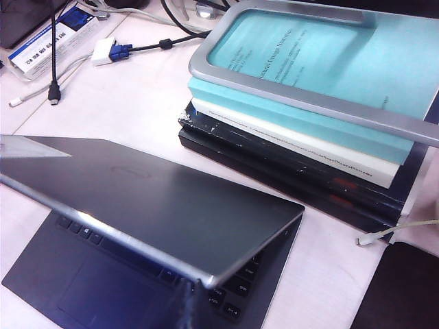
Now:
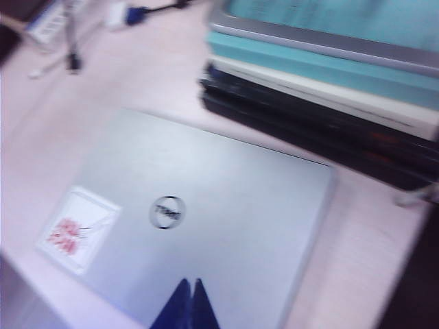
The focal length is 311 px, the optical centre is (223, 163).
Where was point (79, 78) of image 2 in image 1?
[59, 108]
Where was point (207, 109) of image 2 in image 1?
[185, 146]
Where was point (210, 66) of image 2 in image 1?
[191, 107]
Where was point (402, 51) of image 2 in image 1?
[361, 108]
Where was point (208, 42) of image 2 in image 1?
[188, 87]
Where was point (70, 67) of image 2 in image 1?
[52, 97]
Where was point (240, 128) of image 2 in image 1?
[216, 166]
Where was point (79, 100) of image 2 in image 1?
[57, 130]
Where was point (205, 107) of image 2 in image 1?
[183, 144]
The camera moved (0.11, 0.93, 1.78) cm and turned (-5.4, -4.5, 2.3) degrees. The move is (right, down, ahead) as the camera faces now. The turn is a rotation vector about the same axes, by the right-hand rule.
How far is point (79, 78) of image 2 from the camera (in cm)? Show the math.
Match in image 1: (59, 108)
Lens distortion: small
Corrected for the turn = (59, 108) rotated by (5.4, 4.5, -2.3) degrees = (84, 86)
Shift in y = 86 − 78 = 8 px, too small to triangulate
Estimated depth ≈ 55.9 cm
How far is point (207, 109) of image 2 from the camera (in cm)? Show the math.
Match in image 1: (185, 146)
Lens distortion: small
Corrected for the turn = (185, 146) rotated by (5.4, 4.5, -2.3) degrees = (208, 118)
Shift in y = 118 − 109 = 9 px, too small to triangulate
Estimated depth ≈ 42.7 cm
